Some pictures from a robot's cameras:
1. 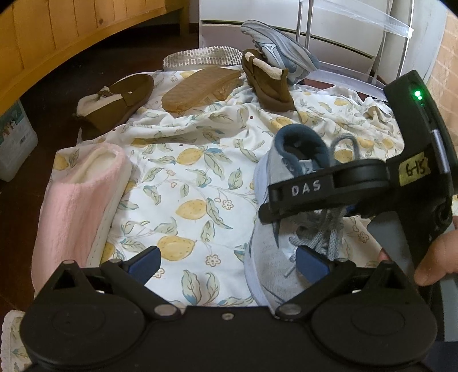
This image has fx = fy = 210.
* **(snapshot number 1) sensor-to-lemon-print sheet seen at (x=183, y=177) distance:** 30.6 cm
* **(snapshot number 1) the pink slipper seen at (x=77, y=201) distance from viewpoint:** 18.0 cm
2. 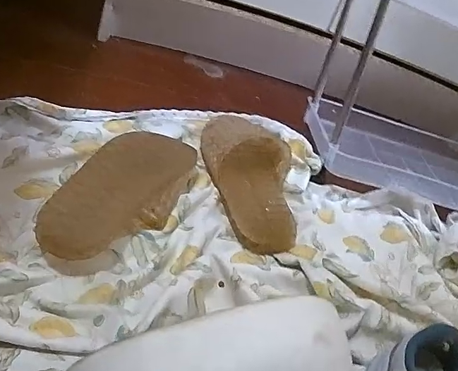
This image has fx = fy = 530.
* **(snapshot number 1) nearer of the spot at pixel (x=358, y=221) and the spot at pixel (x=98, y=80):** the spot at pixel (x=358, y=221)
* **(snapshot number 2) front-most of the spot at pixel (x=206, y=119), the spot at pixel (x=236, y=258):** the spot at pixel (x=236, y=258)
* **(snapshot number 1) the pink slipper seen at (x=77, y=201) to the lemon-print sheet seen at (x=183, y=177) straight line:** 15.8 cm
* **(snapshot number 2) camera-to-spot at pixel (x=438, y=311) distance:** 57.6 cm
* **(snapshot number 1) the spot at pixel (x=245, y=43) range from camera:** 65.4 cm
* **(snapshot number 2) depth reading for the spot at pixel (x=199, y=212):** 55.8 cm
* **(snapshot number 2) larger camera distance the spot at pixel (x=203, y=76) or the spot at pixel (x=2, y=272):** the spot at pixel (x=203, y=76)
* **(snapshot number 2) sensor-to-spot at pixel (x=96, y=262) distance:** 47.8 cm
